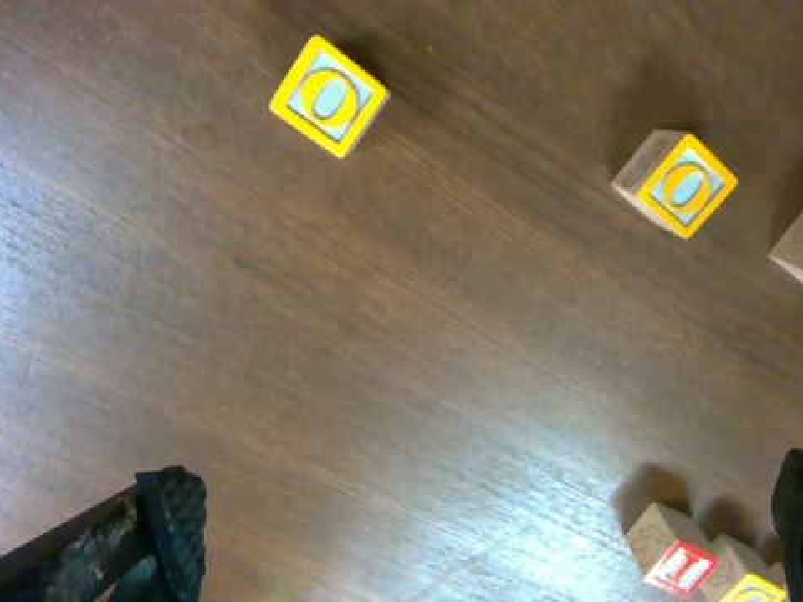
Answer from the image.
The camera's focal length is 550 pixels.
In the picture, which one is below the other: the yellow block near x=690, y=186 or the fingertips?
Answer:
the fingertips
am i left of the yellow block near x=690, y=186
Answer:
yes
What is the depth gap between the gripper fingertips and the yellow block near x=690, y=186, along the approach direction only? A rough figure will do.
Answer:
14 centimetres
